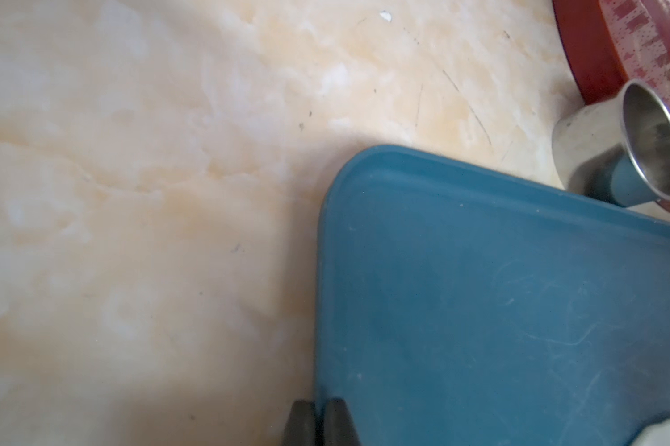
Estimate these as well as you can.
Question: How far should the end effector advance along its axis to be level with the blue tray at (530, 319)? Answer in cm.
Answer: 4.9

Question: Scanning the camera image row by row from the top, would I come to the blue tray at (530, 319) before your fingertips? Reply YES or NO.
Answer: YES

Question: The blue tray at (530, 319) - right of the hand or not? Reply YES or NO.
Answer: YES

